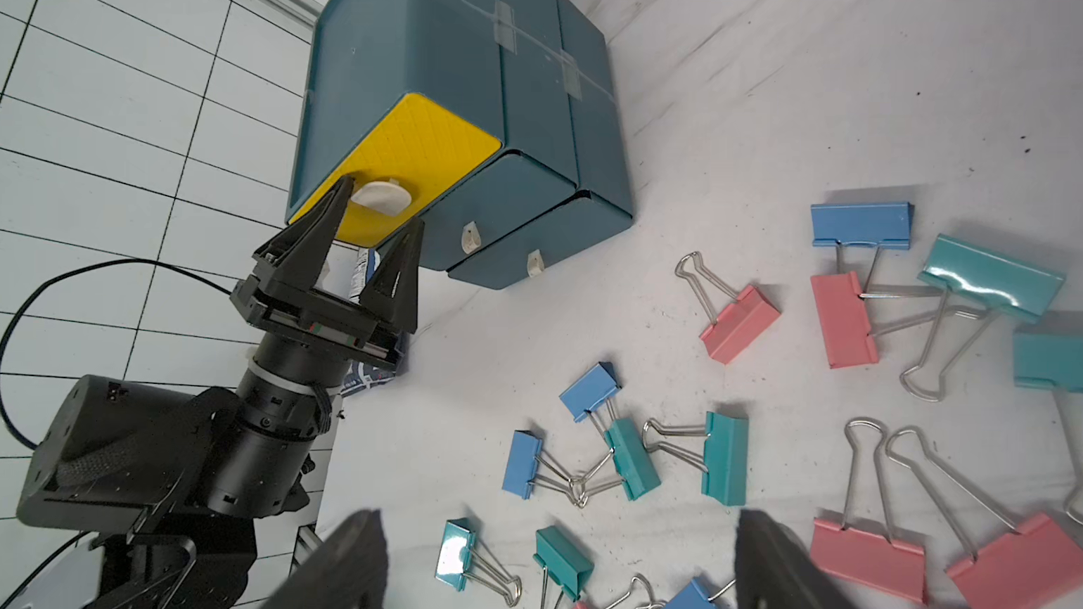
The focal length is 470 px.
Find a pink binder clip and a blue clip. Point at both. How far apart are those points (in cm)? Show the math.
Pink binder clip: at (1033, 563), depth ~ 20.8 cm
Blue clip: at (592, 391), depth ~ 39.2 cm
Gap across the image ~ 18.3 cm
Depth gap = 39.2 - 20.8 = 18.4 cm
Distance = sqrt(gap across the image**2 + depth gap**2) = sqrt(18.3**2 + 18.4**2) = 26.0 cm
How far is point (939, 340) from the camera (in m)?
0.26
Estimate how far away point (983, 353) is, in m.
0.24
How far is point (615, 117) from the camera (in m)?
0.44
